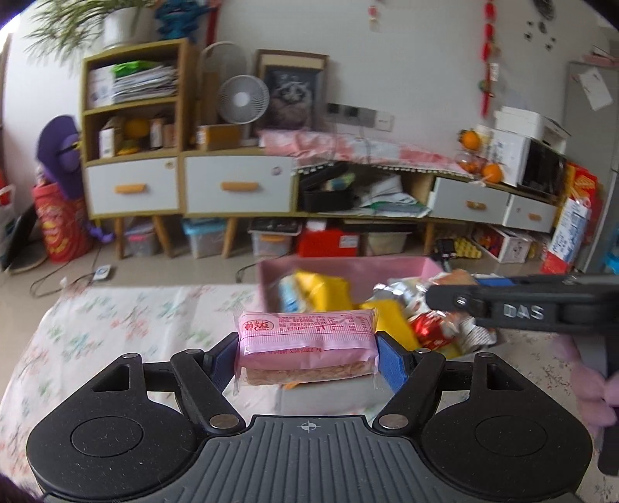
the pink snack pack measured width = 33 mm
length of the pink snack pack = 64 mm
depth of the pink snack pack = 127 mm
